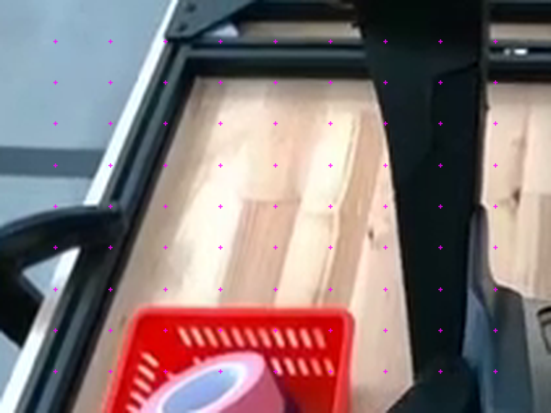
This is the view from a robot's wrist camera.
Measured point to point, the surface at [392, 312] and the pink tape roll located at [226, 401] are 0.126 m apart.
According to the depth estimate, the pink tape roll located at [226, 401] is 0.384 m from the camera.
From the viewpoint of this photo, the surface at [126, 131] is 0.595 m away.
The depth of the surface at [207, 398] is 0.405 m.
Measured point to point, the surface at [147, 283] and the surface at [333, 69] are 0.187 m apart.
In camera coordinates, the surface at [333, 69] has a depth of 0.584 m.
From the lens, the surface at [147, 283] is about 0.528 m away.
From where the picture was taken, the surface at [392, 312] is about 0.471 m away.
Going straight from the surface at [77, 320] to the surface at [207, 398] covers 0.132 m.
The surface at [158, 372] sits 0.456 m from the camera.
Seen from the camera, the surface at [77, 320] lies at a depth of 0.509 m.
